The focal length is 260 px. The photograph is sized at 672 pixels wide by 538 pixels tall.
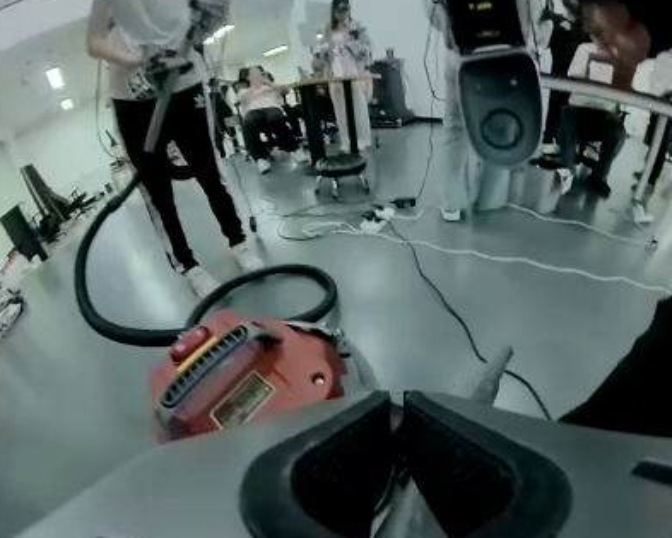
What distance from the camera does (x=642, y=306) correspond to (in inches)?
21.14

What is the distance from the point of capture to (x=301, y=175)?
230.0 cm

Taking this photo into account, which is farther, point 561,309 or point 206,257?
point 206,257

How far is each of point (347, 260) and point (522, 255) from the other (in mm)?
769

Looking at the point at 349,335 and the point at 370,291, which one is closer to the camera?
the point at 349,335

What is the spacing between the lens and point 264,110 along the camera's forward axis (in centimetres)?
271.1

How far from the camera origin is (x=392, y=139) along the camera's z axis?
300.9 cm

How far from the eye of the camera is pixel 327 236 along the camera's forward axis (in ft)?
4.348

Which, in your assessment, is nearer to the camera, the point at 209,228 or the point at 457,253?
the point at 457,253

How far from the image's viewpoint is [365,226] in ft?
4.281

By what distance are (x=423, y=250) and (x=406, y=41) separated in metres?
4.284

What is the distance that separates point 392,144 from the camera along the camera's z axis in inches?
108.61

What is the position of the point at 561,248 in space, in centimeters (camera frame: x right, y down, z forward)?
(101.4, -9.9, 88.8)

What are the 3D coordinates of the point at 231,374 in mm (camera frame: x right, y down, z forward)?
(-95, 93, 223)

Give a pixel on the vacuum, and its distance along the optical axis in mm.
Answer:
(245, 376), 223 mm

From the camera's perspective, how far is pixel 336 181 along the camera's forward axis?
161.4 centimetres

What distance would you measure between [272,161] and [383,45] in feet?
9.231

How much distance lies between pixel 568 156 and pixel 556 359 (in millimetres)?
1765
